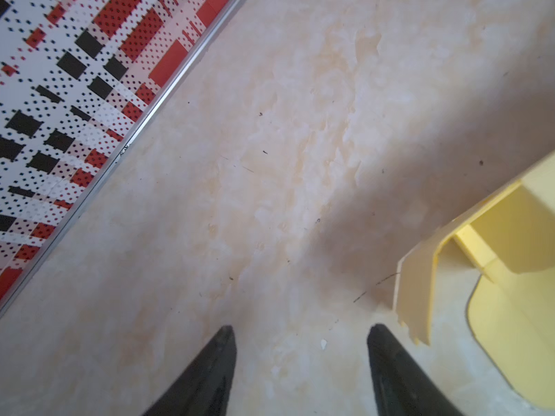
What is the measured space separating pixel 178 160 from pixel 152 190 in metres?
0.045

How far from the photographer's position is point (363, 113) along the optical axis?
238 mm

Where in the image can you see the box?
(415,288)

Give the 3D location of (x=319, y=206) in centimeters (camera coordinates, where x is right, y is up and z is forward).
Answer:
(4.3, 0.2, 22.7)

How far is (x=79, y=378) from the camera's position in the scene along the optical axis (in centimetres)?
26.0

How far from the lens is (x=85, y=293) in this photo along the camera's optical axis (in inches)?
11.29

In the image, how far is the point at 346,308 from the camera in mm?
197

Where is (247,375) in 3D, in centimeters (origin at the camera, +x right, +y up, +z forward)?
(-2.5, -13.6, 20.9)

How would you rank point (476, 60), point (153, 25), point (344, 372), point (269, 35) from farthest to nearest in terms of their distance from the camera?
point (153, 25)
point (269, 35)
point (476, 60)
point (344, 372)

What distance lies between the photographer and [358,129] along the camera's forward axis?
236 mm

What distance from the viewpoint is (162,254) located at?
0.882 feet

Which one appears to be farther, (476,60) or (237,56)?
(237,56)

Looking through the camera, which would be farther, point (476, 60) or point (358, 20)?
point (358, 20)

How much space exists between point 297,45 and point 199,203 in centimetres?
21.6

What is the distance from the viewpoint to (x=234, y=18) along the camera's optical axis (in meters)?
0.336

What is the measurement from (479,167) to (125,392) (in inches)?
15.00

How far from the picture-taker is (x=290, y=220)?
233 millimetres

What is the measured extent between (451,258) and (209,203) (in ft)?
0.783
